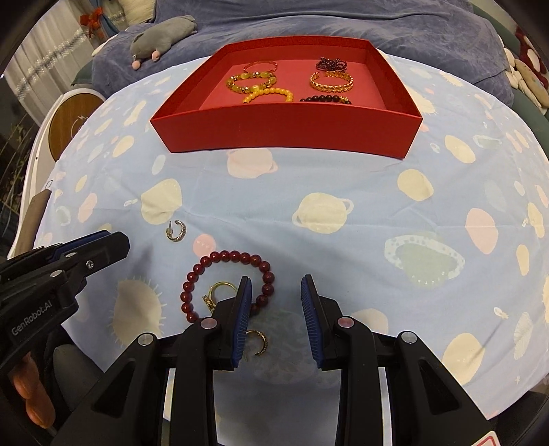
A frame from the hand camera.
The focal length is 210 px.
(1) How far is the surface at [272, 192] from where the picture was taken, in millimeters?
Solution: 164 millimeters
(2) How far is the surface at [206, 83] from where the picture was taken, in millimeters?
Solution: 235 millimeters
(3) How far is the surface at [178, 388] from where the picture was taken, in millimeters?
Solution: 45 millimeters
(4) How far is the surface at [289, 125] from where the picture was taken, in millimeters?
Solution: 155 millimeters
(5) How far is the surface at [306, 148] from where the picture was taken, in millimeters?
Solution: 176 millimeters
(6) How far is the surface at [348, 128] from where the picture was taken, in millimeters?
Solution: 147 millimeters
